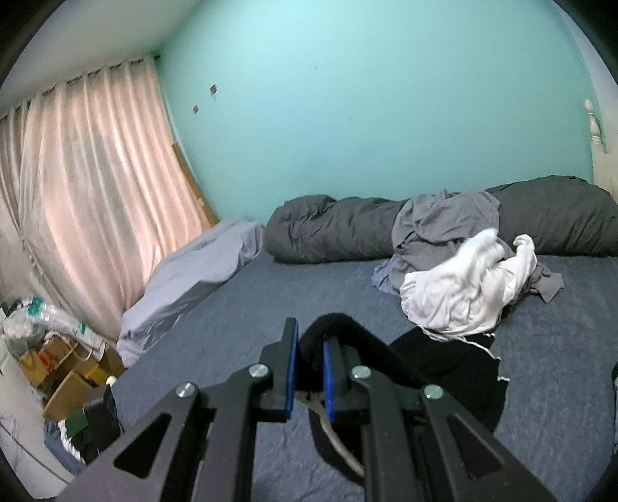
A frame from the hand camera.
Relative to the camera, is the spot at pixel x=425, y=364 farther off than the spot at pixel x=352, y=132? Write 1 for yes and 0 for no.
=> 0
What is the direct line distance between the spot at pixel x=352, y=132 and the spot at pixel x=378, y=206?
=> 42.5 centimetres.
Which lies at the greater depth: the spot at pixel x=138, y=404 or the spot at pixel x=398, y=151?
=> The spot at pixel x=398, y=151.
Would you say the spot at pixel x=378, y=206 lies more than 70 centimetres from where the camera is? Write 1 for yes and 0 for no.
=> 1
What's the spatial distance between the spot at pixel x=425, y=364 and the spot at pixel x=152, y=197?
=> 195.6 centimetres.
How much depth separates the spot at pixel x=327, y=219 from the spot at pixel x=152, y=197?
=> 45.5 centimetres.
